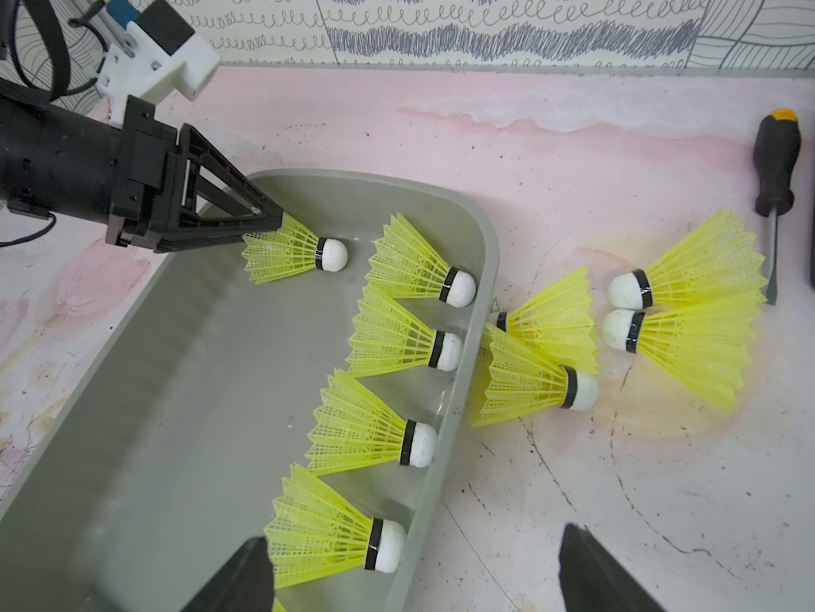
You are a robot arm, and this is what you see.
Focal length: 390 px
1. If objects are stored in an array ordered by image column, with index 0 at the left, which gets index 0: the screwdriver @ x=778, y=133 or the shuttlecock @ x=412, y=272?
the shuttlecock
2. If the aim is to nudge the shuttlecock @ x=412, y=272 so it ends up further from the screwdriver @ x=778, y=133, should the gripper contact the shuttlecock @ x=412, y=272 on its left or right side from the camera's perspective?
right
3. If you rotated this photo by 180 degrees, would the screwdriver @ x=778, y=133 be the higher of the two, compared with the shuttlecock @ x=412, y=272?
no
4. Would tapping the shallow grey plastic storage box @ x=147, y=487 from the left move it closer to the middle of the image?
yes
